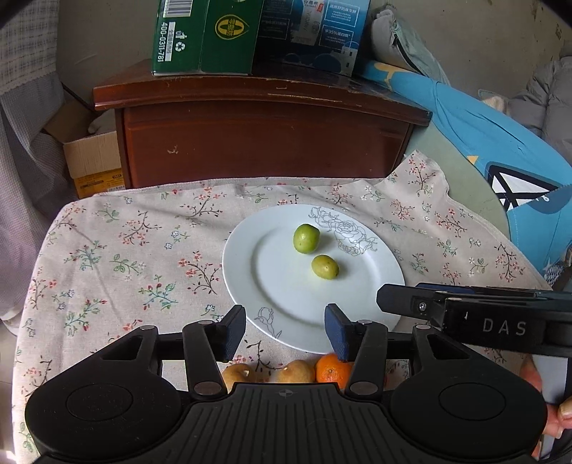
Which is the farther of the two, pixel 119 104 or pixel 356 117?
pixel 356 117

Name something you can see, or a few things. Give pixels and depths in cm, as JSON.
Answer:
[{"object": "smaller oval green fruit", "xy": [325, 267], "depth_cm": 27.3}, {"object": "green carton", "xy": [200, 35], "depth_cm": 20.4}, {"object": "small orange", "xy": [331, 369], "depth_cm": 19.1}, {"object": "dark wooden cabinet", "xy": [264, 139], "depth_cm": 33.5}, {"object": "rounder green fruit", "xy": [306, 238], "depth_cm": 29.2}, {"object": "cardboard box", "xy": [93, 161], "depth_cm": 36.0}]

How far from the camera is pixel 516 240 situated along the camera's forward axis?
0.840ft

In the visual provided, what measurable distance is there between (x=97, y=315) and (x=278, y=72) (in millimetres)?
366

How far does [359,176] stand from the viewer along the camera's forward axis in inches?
17.24

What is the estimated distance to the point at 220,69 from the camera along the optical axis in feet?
0.783

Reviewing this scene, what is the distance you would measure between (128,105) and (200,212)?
167mm

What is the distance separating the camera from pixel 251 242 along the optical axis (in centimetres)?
29.5

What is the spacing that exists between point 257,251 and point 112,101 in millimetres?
243

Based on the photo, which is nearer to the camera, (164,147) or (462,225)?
(164,147)

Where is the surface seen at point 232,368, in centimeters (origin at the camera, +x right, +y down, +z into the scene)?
(-4.1, 9.1, 18.2)

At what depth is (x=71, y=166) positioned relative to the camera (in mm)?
342

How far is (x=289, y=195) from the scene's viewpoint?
0.362 metres

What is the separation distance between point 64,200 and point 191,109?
1.160 feet

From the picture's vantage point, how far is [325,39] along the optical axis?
41.6cm

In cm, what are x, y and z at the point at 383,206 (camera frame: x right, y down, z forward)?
(15.6, -6.6, 41.1)

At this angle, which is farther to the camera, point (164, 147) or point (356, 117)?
point (356, 117)

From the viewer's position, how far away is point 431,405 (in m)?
0.047
